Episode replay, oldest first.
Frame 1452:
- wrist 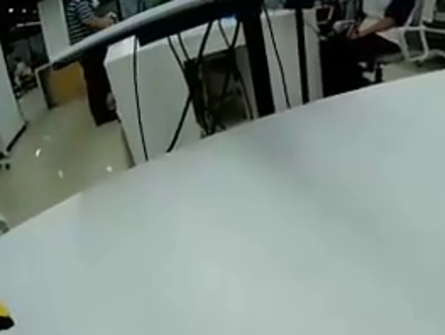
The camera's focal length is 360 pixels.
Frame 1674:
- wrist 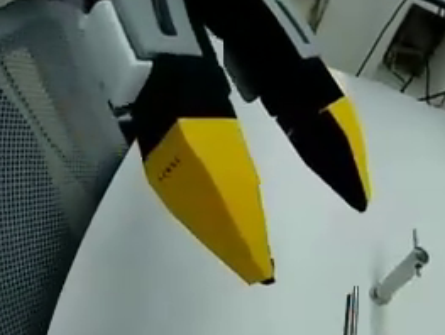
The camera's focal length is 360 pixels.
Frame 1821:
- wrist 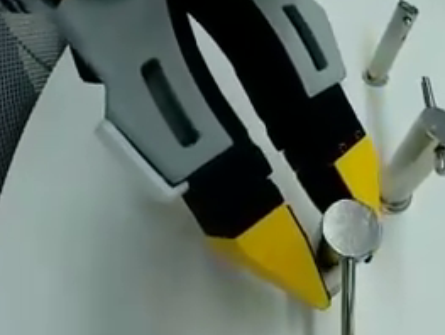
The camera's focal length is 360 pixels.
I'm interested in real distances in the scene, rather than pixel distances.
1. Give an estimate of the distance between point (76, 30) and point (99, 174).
0.12 m
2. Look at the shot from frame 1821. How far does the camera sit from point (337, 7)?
0.27 m
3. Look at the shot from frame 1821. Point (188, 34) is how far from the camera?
0.11 m
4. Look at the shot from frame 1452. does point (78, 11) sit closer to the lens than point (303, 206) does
nope
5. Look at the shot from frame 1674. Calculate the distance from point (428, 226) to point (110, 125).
0.32 m
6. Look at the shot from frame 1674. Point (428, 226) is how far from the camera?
0.31 m
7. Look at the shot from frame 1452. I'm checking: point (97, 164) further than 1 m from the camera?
yep
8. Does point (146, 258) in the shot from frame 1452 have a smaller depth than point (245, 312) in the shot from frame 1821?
nope
